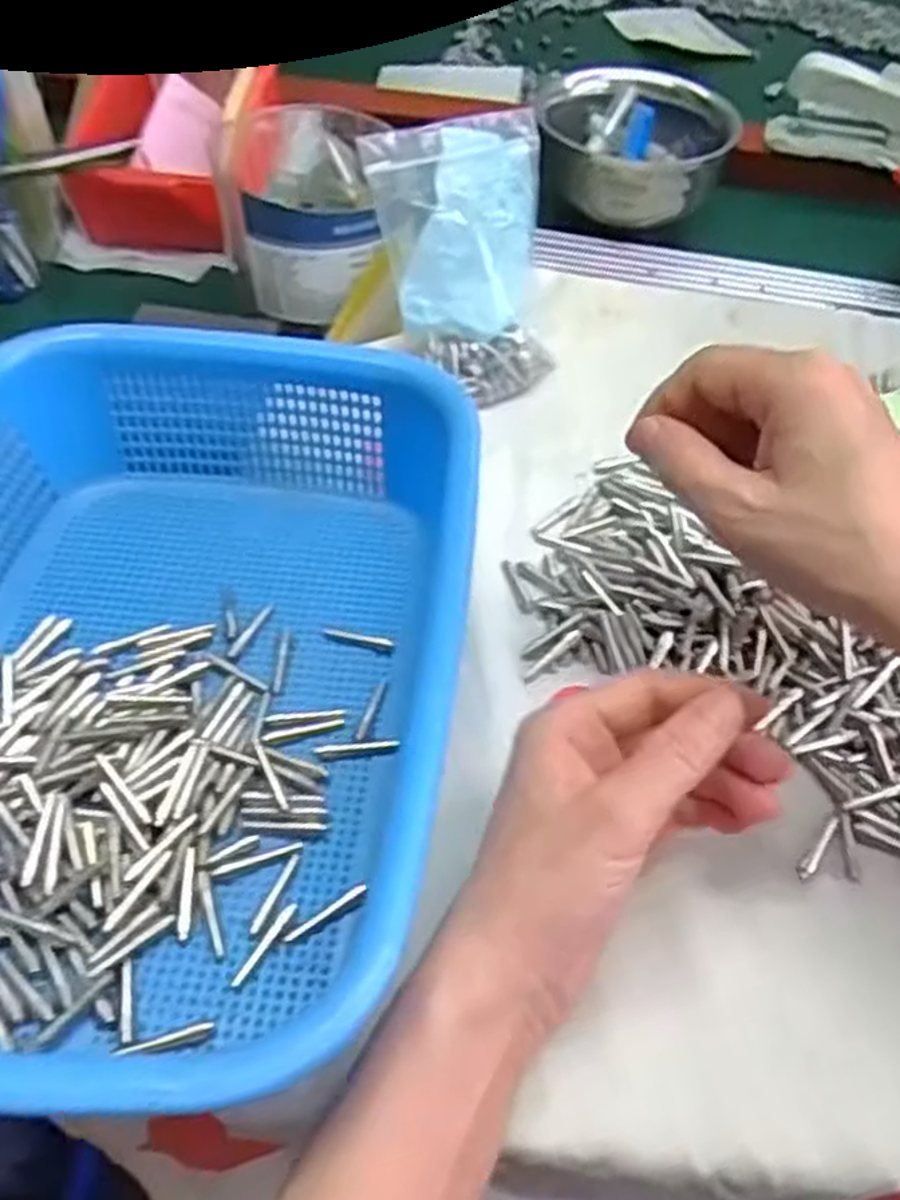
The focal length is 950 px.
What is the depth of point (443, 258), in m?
0.459
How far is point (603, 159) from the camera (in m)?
0.570
